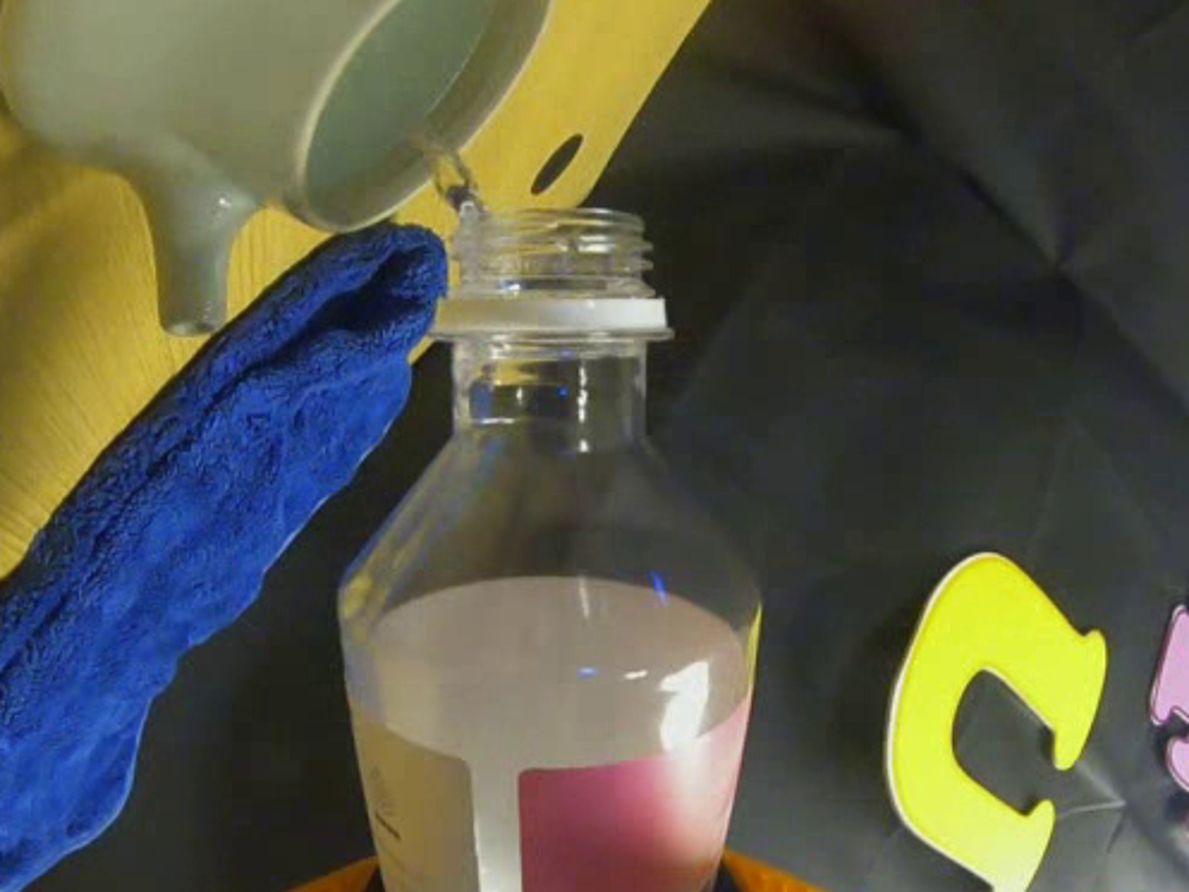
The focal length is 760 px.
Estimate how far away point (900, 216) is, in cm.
60.5
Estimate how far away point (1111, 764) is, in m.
0.596
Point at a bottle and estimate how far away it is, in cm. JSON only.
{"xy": [544, 599], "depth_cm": 8.3}
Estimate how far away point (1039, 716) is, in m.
0.563
